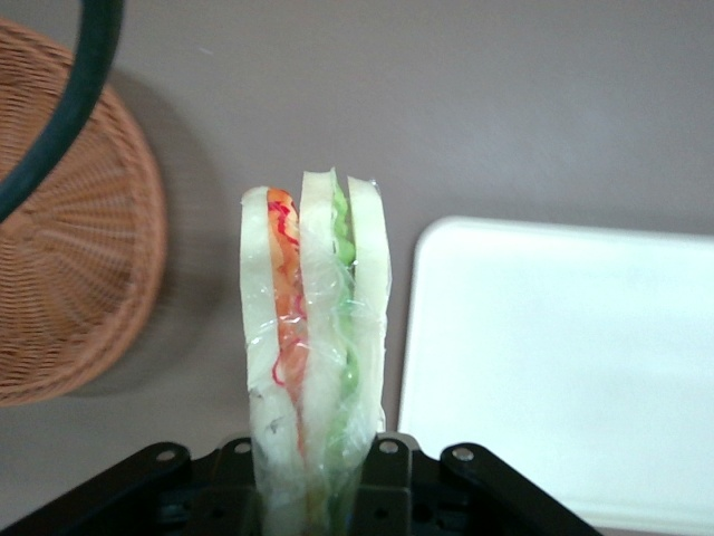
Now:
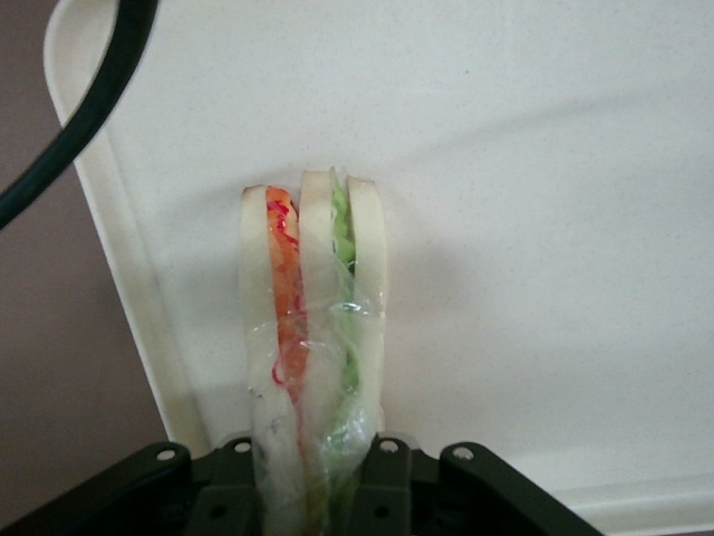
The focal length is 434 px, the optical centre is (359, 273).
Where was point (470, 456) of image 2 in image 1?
on the gripper
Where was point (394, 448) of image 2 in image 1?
on the gripper
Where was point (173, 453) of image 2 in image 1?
on the gripper
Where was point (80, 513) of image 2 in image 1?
on the gripper
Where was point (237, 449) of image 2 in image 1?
on the gripper
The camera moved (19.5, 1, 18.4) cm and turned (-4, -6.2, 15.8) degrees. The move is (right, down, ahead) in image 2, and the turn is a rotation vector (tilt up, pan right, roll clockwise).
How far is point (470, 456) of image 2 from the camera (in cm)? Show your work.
Same point in image 1: it moves with the camera, so can't triangulate
Depth ~ 11.1 cm
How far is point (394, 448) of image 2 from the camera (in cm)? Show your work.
Same point in image 1: it moves with the camera, so can't triangulate
Depth ~ 11.7 cm
